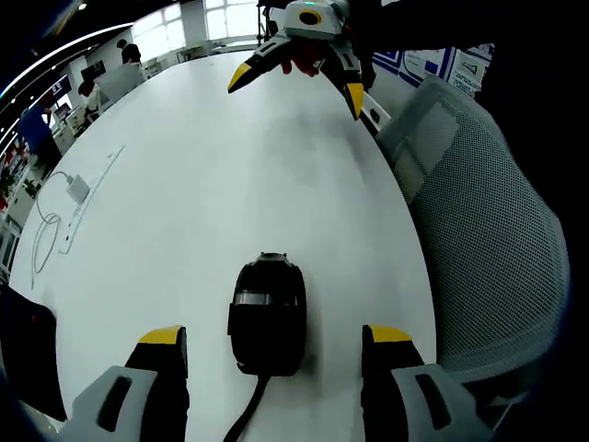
How far is the spot at pixel [146, 343] from me, looking through this camera? Use inches. Roughly is fine. Leave out the unit.
Answer:
3
What depth does the camera see the spot at pixel [394, 85] at? Use inches. Roughly is fine. Leave out the unit.
Answer:
17
How much further from the lens than the spot at pixel [256, 296] is the spot at pixel [165, 238]? Use inches. Roughly is fine. Leave out the unit.
Answer:
4
Estimate the real-world distance between the spot at pixel [146, 343] and the spot at pixel [385, 186]. Use inches. Roughly is fine. Leave out the unit.
Answer:
13
